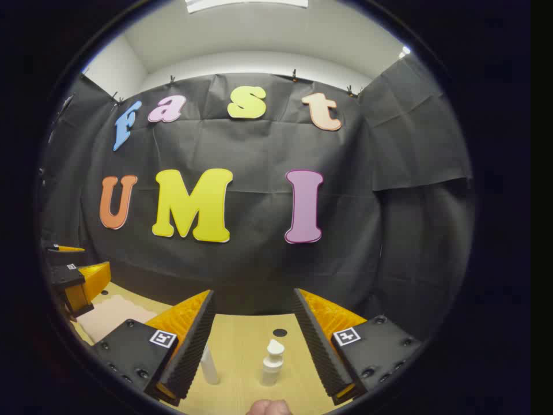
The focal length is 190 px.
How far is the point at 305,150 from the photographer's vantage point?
0.801 meters

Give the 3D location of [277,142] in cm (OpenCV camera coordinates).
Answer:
(1.3, -32.3, 78.8)

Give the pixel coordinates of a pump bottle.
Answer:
(273,362)

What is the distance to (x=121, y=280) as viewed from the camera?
613 mm

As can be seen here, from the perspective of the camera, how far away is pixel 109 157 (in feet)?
2.168

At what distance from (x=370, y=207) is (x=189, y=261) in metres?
0.870

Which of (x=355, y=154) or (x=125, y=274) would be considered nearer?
(x=125, y=274)

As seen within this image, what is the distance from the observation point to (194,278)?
69.1 cm

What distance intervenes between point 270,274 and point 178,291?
429 millimetres

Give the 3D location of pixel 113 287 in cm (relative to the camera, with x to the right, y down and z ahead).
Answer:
(-87.2, 47.2, 64.4)

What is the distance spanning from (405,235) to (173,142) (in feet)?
3.791

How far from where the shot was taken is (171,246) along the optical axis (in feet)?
2.272

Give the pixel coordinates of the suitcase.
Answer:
(116, 314)

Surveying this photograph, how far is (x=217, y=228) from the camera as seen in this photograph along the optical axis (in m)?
0.711

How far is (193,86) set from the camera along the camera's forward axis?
761 mm

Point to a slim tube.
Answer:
(208, 363)

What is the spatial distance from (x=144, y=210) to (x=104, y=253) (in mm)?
337

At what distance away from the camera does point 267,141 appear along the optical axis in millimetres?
780
